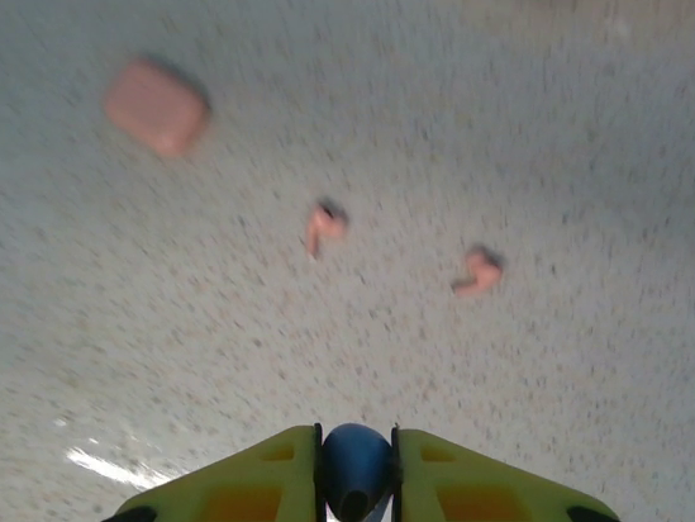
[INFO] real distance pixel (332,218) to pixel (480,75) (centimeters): 12.8
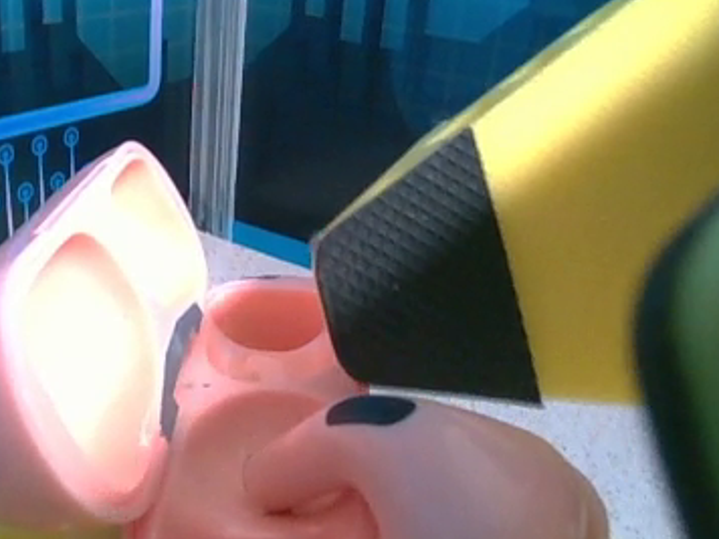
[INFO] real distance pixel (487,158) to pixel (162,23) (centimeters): 72.6
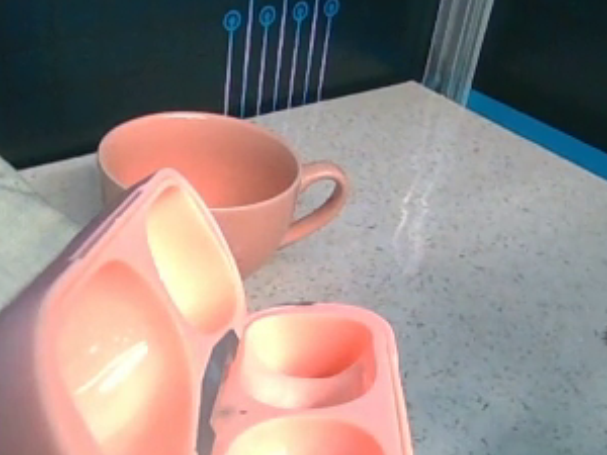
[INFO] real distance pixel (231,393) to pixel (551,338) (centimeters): 42.8
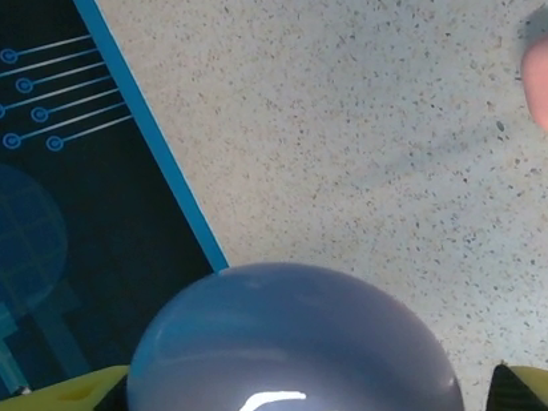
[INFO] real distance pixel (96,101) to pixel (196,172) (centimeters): 18.1
